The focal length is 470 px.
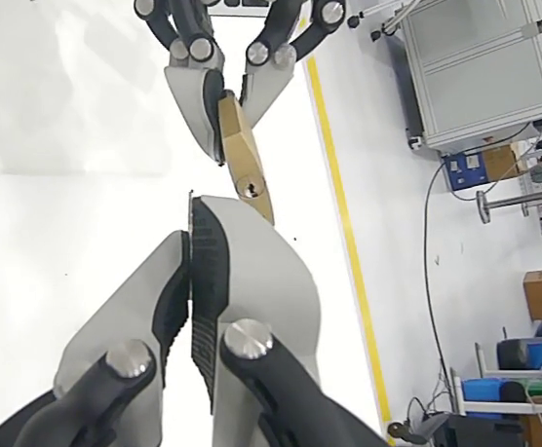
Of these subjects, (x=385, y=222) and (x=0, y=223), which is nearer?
(x=0, y=223)

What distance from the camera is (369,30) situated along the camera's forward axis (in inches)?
122.70

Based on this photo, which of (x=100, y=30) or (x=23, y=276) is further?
(x=100, y=30)

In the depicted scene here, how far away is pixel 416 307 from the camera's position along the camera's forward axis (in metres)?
2.860

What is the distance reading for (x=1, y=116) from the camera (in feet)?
0.788

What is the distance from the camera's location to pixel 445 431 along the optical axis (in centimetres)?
237.5

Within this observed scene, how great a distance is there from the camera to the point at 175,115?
0.359 metres

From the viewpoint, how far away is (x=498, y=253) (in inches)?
189.97

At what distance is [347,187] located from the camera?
95.00 inches

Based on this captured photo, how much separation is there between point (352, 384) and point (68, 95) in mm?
404

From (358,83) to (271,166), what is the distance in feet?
8.128

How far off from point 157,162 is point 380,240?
2.388 metres

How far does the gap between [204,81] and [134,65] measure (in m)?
0.142

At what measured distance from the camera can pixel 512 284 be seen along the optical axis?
16.699 ft

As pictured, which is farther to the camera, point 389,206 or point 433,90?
point 433,90

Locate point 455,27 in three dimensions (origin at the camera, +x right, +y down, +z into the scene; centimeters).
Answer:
(113.1, -120.7, 309.1)

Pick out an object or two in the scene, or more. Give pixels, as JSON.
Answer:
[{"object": "padlock", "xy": [243, 158]}, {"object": "key", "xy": [192, 214]}]

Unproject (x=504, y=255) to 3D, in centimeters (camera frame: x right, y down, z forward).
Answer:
(226.0, 30.9, 499.0)
